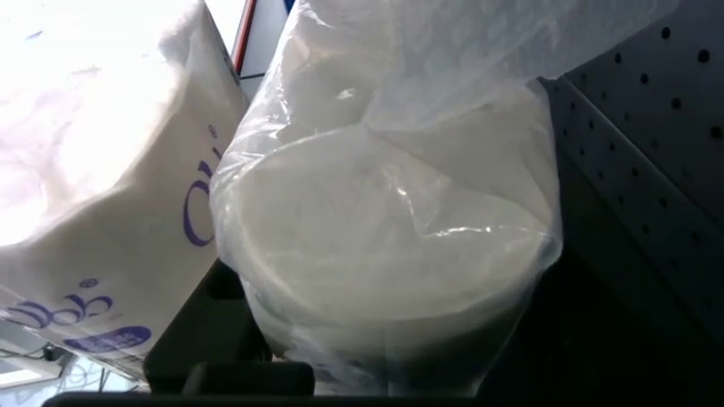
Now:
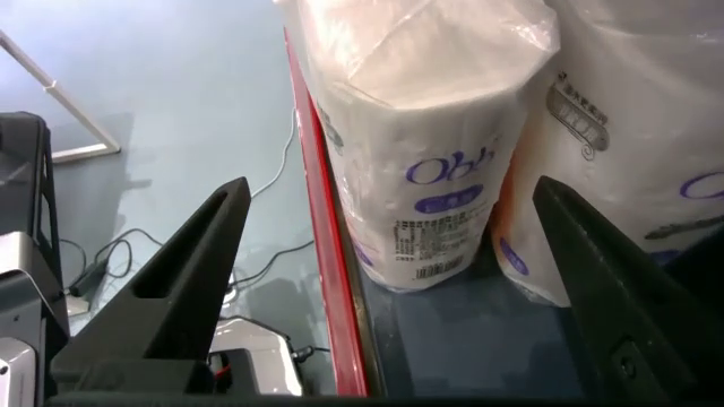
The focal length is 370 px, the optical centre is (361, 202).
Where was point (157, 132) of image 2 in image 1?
hidden
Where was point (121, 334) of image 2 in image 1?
on the gripper
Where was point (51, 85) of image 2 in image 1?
hidden
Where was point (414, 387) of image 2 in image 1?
out of view
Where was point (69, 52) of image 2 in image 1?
hidden
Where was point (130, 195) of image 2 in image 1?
hidden
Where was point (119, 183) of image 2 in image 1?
hidden
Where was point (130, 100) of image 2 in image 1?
hidden
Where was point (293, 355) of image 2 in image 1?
out of view
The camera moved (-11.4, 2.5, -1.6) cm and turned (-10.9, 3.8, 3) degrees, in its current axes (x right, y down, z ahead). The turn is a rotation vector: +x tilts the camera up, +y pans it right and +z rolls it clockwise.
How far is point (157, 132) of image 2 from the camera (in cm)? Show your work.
Match in image 1: hidden, so can't triangulate
Estimated depth ~ 147.6 cm
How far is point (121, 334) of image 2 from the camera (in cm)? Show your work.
Match in image 1: it moves with the camera, so can't triangulate
Estimated depth ~ 6.7 cm
